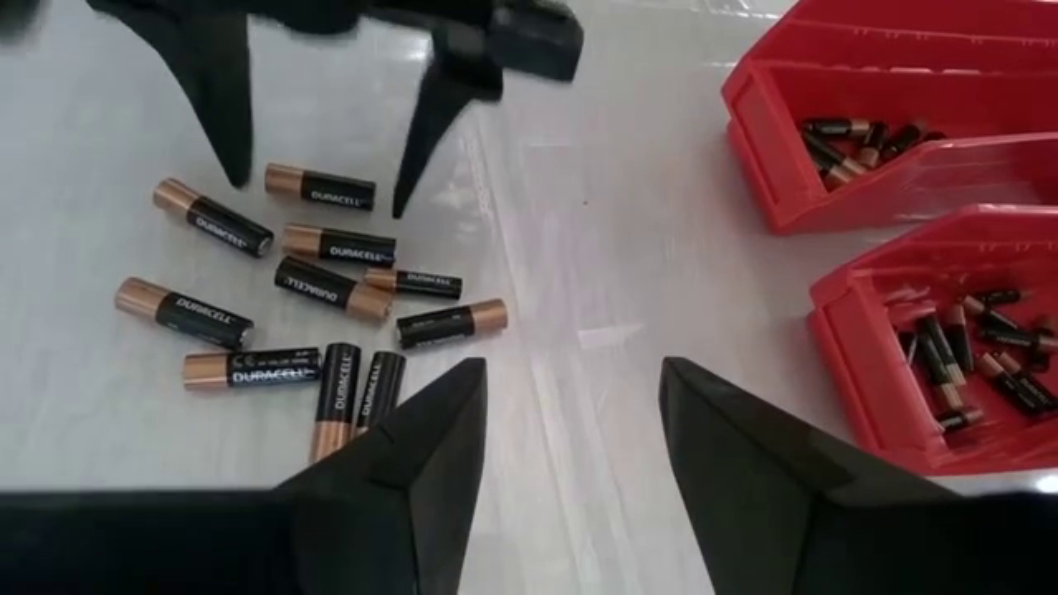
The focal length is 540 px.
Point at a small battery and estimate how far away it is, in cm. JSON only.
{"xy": [185, 314], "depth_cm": 20.7}
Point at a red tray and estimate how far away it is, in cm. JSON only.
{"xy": [946, 63], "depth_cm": 33.8}
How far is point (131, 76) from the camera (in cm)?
25.6
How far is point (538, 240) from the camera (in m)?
0.28
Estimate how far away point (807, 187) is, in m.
0.27
